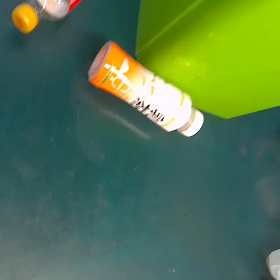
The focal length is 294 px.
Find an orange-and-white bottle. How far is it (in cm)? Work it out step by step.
Location: (144, 89)
Endpoints: (136, 109), (159, 77)
Size in pixels = √((159 − 136)² + (109 − 77)²) = 39 px
Physical size ≈ 5.2 cm
Depth = focal length × physical size / size in pixels = 294 × 5.2 / 39 = 39.2 cm
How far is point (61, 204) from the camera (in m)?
0.37
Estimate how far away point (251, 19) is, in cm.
31.4
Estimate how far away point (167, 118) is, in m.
0.42
